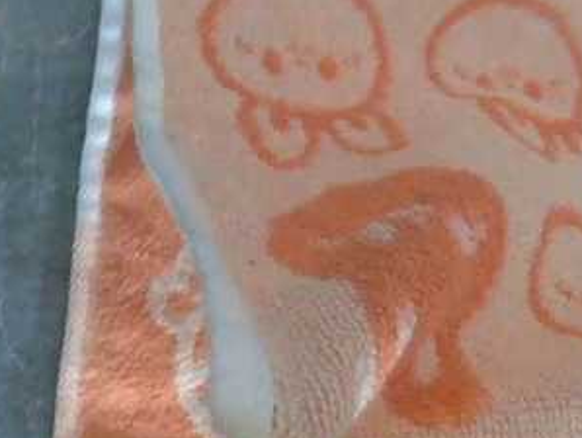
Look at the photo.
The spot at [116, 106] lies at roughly 183 mm from the camera.
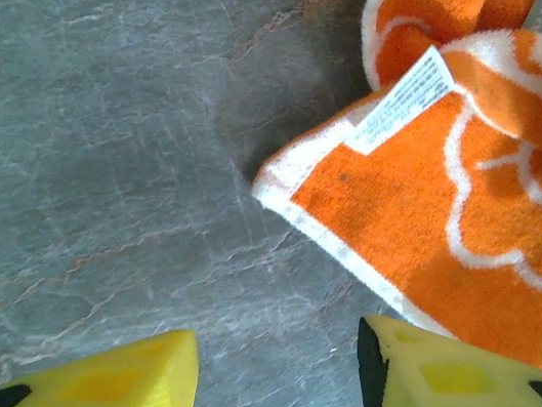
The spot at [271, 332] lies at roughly 155 mm from the camera.
